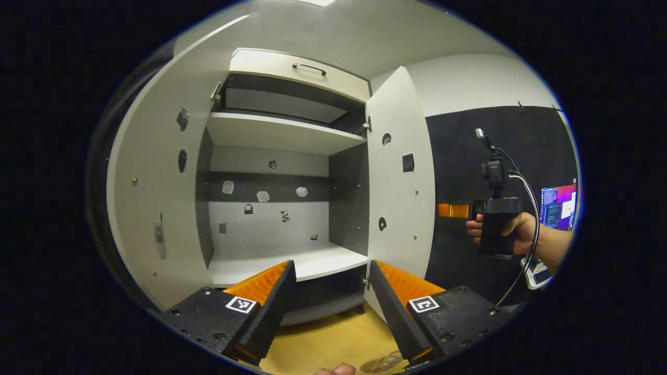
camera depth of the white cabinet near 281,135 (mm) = 468
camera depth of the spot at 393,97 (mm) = 384
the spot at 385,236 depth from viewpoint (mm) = 415
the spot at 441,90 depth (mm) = 1112
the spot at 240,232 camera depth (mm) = 514
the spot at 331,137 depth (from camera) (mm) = 495
